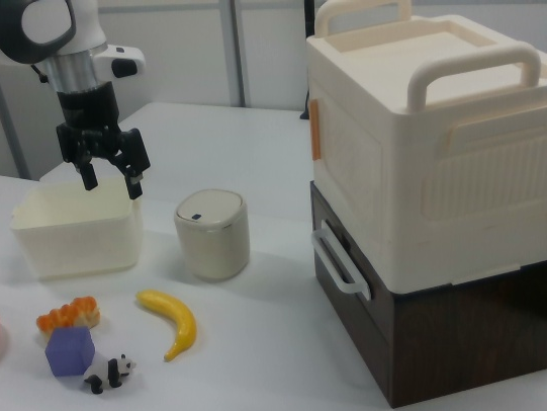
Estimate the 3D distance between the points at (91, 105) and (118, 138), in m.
0.057
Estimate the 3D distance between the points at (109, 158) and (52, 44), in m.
0.186
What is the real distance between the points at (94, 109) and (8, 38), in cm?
16.1
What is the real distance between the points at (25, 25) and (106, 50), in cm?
13.6
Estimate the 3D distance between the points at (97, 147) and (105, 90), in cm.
8.1
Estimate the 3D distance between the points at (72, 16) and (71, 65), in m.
0.063
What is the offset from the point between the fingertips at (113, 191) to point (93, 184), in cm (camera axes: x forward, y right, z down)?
2.3, -3.5, -1.3
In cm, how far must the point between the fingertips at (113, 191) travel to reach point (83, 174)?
5.3
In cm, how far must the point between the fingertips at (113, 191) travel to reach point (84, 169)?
5.6
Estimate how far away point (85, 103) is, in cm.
81.0
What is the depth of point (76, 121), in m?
0.826
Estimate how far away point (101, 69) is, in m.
0.792
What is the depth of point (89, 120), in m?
0.822
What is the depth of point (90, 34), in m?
0.775
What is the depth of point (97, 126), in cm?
82.8
